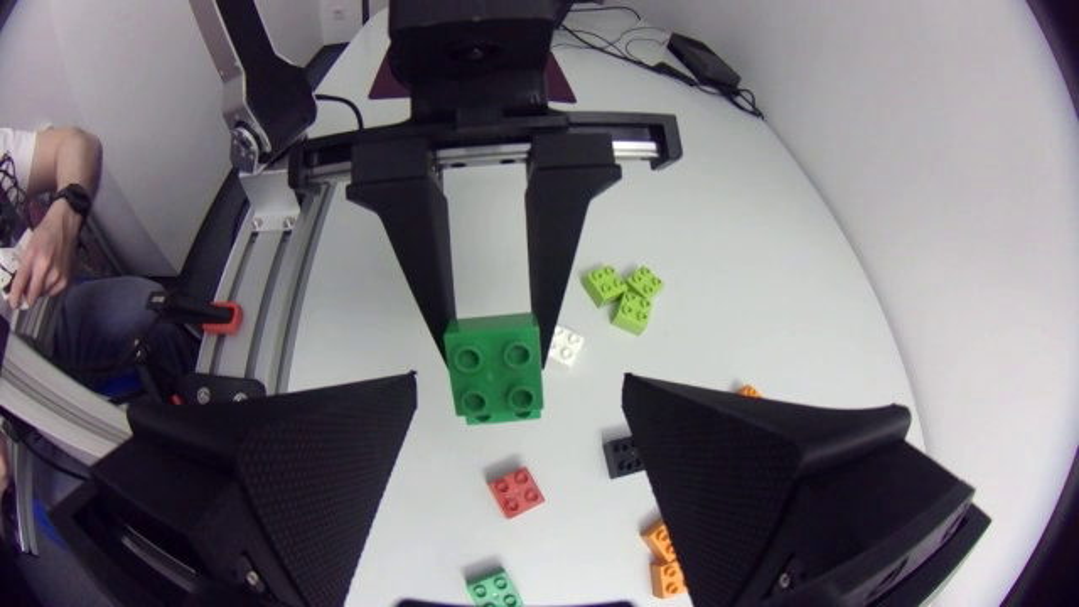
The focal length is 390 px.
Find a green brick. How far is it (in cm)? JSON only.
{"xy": [493, 344], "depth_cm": 12.5}
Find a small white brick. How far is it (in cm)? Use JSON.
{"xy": [567, 343], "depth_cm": 32.5}
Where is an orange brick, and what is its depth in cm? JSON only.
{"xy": [668, 582], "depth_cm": 21.7}
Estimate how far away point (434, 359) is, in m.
0.319
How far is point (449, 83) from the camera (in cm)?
11.6
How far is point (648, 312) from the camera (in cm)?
35.6
